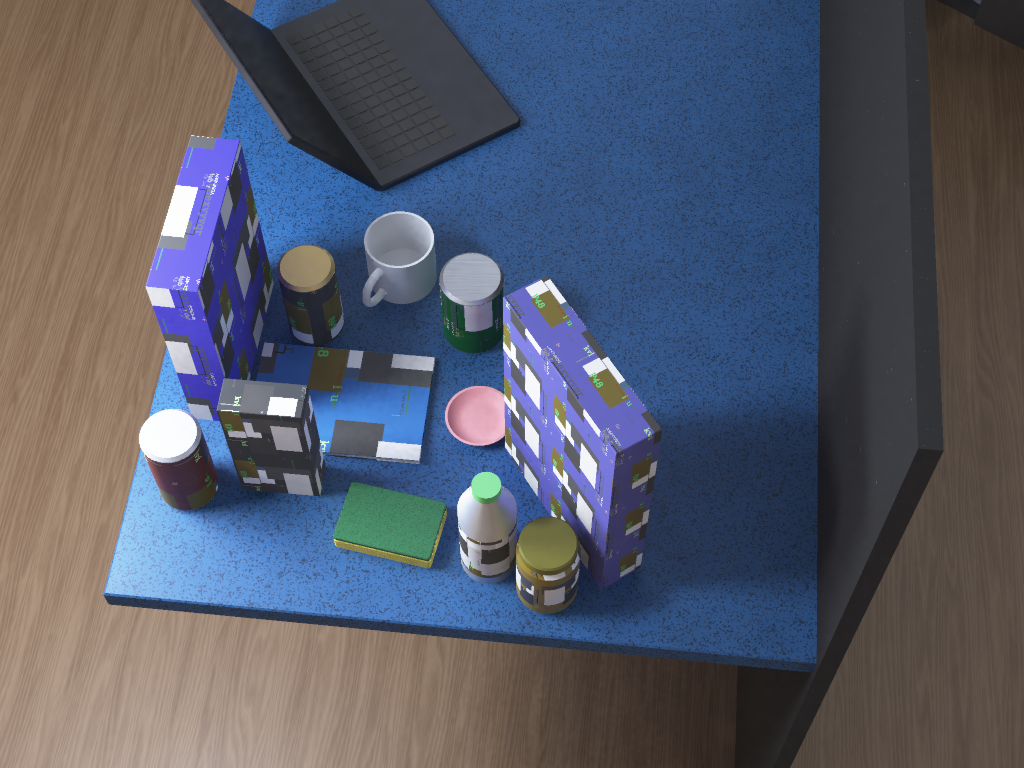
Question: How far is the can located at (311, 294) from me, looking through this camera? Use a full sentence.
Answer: The can located at (311, 294) has a depth from the camera of 1.78 meters.

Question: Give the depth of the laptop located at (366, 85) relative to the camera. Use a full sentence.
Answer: The laptop located at (366, 85) appears at a camera distance of 2.07 meters.

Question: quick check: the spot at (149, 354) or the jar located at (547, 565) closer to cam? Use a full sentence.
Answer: Between the jar located at (547, 565) and the spot at (149, 354), the nearer to the camera turns out to be the jar located at (547, 565).

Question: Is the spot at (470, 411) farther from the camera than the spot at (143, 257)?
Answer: no

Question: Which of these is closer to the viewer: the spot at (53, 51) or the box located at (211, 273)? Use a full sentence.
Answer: Of the spot at (53, 51) and the box located at (211, 273), the shallower in depth is the box located at (211, 273).

